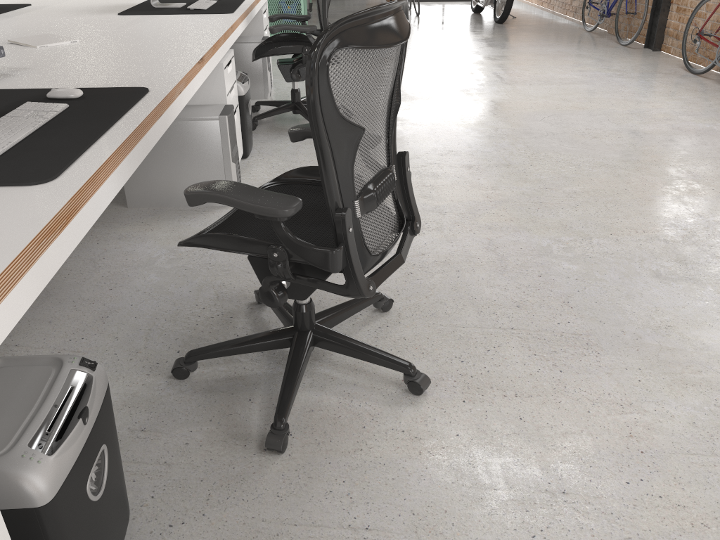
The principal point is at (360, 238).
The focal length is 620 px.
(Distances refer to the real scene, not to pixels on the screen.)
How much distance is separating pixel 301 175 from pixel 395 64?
0.53m

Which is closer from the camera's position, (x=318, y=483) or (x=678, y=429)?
(x=318, y=483)

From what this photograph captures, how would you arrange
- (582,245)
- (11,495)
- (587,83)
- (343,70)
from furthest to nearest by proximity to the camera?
(587,83) → (582,245) → (343,70) → (11,495)

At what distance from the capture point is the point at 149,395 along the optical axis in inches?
72.6

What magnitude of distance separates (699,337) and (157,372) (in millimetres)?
1780

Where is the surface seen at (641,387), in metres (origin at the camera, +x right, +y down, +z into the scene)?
(0.84, 0.45, 1.86)

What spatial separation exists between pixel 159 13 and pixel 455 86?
8.47 ft

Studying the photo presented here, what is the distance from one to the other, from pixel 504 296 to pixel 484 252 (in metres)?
0.35

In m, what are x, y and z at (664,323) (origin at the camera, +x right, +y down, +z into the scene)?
(1.06, 0.30, 2.16)

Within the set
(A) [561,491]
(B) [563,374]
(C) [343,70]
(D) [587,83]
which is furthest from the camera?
(D) [587,83]

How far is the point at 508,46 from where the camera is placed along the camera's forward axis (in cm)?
713

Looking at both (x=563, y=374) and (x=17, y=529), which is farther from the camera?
(x=563, y=374)

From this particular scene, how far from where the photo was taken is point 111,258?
2610 mm

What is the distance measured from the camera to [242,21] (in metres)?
3.76

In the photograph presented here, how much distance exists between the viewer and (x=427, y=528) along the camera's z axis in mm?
1434

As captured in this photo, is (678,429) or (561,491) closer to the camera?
(561,491)

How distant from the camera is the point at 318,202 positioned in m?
1.91

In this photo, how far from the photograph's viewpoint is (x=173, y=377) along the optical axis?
1919mm

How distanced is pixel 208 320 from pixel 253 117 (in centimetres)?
232

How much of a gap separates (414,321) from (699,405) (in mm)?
897

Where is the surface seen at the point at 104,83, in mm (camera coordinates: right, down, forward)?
(-861, -523, 2099)

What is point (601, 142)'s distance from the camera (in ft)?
13.0

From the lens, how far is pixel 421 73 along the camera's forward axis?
583 centimetres
